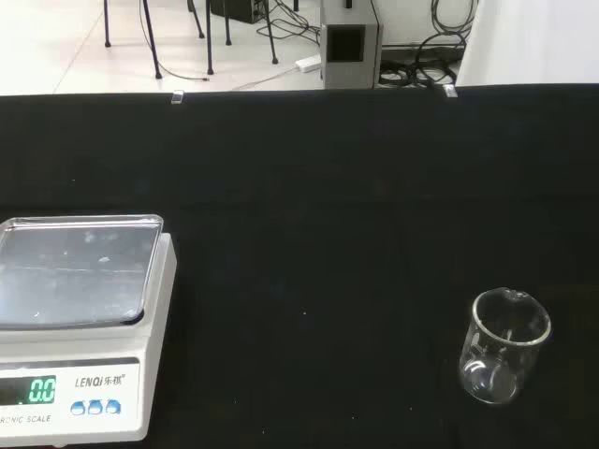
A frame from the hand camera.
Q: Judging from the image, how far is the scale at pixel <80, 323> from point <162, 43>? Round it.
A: About 234 centimeters
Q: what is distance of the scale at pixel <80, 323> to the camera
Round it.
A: About 54 centimeters
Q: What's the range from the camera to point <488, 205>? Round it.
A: About 80 centimeters
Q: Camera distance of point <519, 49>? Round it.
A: About 139 centimeters
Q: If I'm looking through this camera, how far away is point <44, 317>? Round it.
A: About 55 centimeters
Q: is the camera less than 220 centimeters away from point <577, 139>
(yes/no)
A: Yes
